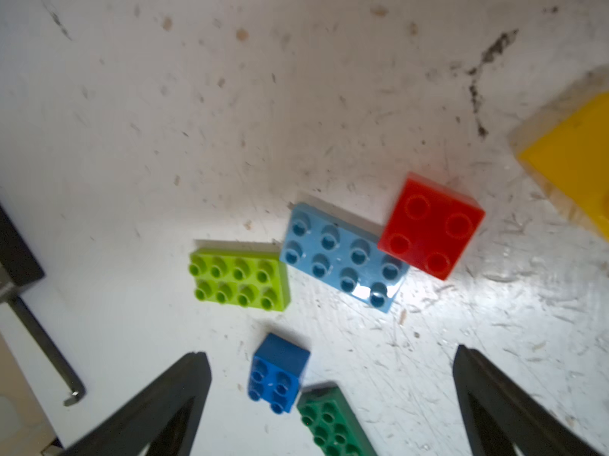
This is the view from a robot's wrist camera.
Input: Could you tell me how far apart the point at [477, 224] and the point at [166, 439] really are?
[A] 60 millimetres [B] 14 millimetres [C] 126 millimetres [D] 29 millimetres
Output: [C] 126 millimetres
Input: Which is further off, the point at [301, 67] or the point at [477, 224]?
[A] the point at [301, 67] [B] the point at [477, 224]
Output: [A] the point at [301, 67]
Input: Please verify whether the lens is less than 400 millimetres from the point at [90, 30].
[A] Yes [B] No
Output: [A] Yes
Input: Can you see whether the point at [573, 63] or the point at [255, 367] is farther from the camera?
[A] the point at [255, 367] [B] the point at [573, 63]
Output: [A] the point at [255, 367]
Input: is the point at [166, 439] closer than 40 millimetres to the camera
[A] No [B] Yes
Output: [A] No
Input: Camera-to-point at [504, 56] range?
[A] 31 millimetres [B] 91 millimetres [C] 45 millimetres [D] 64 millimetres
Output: [B] 91 millimetres
